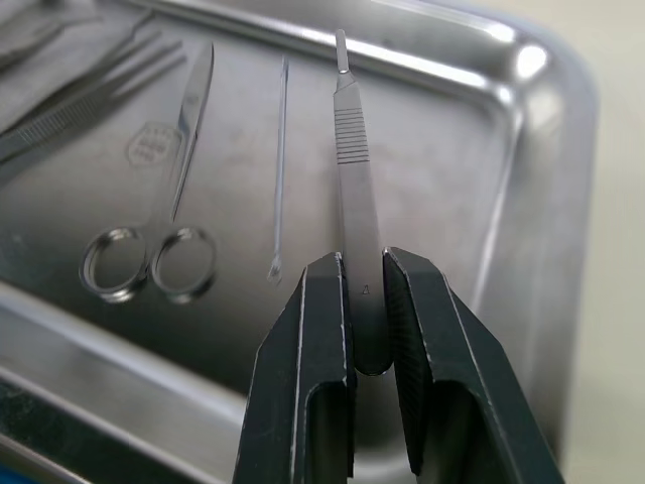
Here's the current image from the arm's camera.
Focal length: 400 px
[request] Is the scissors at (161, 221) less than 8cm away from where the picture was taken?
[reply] No.
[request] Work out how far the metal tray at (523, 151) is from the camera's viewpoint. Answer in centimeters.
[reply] 14
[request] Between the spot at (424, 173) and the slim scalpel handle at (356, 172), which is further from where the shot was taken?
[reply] spot at (424, 173)
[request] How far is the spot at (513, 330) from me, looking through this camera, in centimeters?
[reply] 10
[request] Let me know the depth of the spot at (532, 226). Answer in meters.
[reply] 0.12
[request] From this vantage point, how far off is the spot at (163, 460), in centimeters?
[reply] 8
